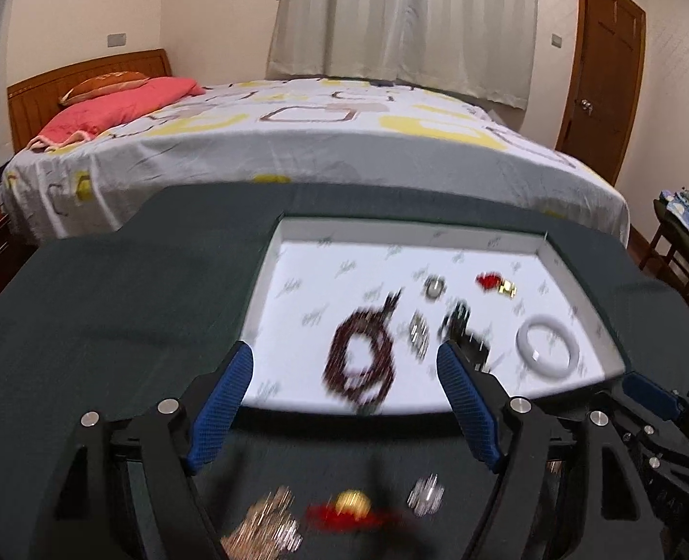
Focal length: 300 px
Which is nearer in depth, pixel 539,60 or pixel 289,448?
Pixel 289,448.
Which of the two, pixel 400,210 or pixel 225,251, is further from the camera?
Pixel 400,210, by depth.
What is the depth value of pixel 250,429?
About 169mm.
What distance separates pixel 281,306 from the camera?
It's about 251mm away.
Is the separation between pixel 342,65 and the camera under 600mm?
No.
